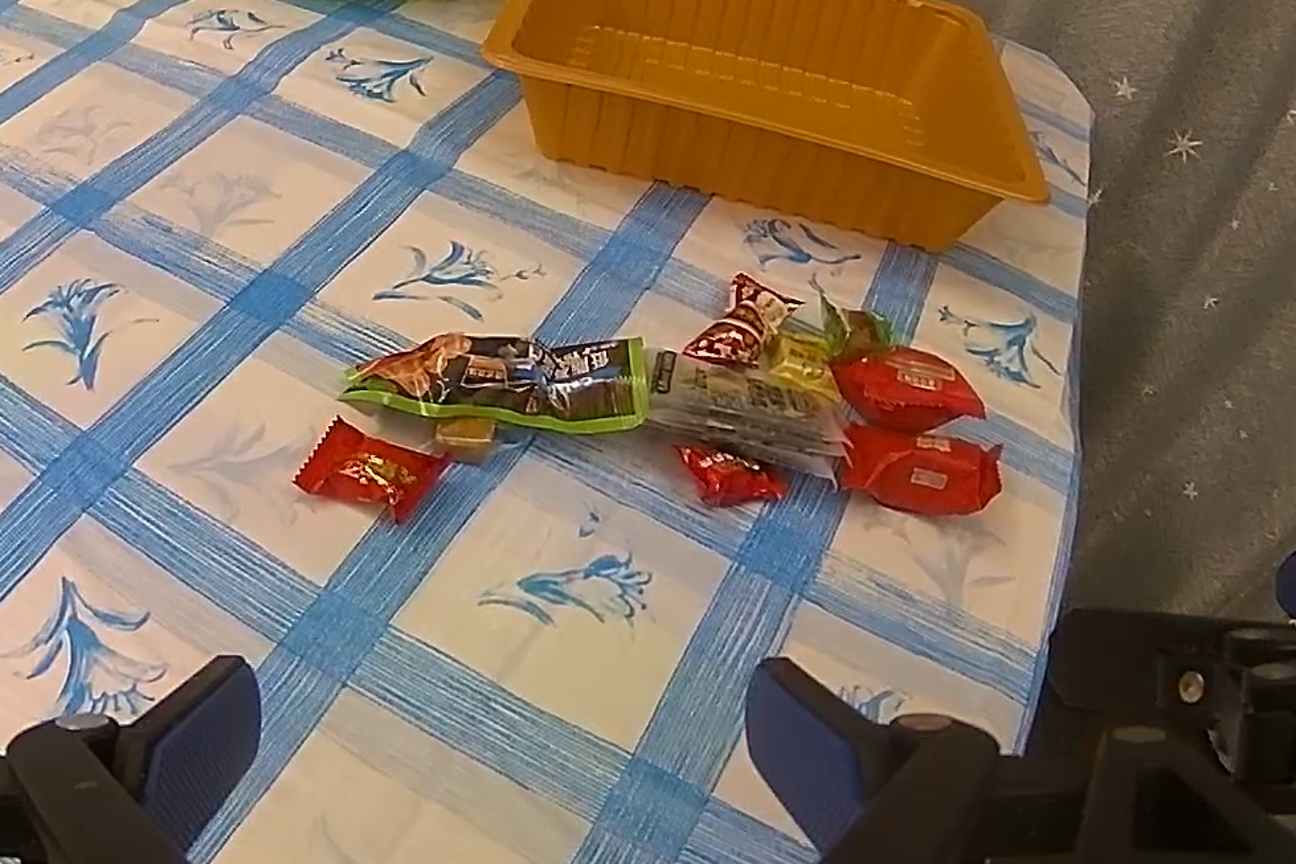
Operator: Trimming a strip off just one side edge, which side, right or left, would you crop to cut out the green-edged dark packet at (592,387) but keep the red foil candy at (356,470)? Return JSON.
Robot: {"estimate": "right"}
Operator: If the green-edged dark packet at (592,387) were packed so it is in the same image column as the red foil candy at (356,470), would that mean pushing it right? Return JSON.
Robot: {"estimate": "no"}
